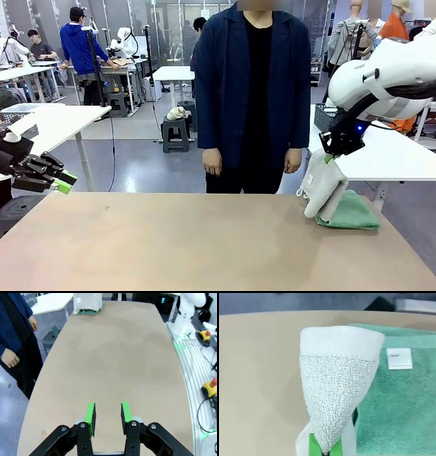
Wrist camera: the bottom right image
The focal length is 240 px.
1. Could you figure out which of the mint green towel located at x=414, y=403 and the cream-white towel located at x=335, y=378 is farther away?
It would be the mint green towel.
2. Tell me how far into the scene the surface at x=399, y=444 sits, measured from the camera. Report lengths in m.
It's 0.312 metres away.
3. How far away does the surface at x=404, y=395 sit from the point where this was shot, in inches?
The camera is 12.2 inches from the surface at x=404, y=395.
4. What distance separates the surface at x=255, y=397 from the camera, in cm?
I'd say 37.4 centimetres.
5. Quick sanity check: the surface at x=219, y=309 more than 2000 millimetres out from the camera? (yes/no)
No
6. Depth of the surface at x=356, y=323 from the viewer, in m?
Somewhere near 0.344 metres.
